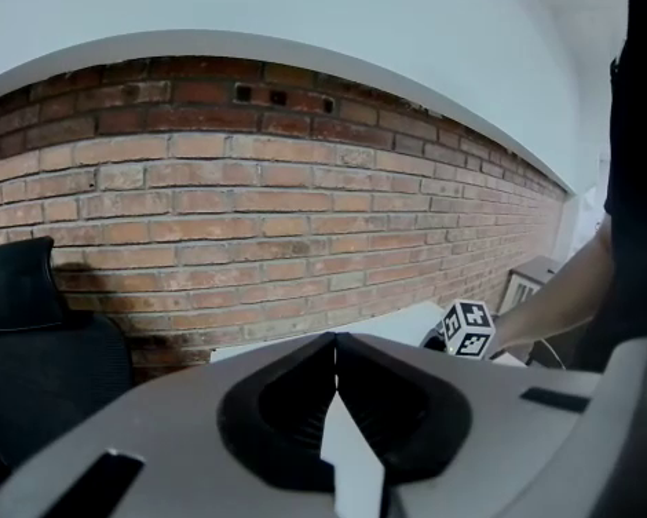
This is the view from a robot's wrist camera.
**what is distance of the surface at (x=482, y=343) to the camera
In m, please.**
roughly 0.290 meters

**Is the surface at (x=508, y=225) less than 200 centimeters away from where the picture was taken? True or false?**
true

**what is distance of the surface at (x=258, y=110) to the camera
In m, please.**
roughly 0.369 meters

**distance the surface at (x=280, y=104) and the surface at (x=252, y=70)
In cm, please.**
roughly 9.7 centimeters

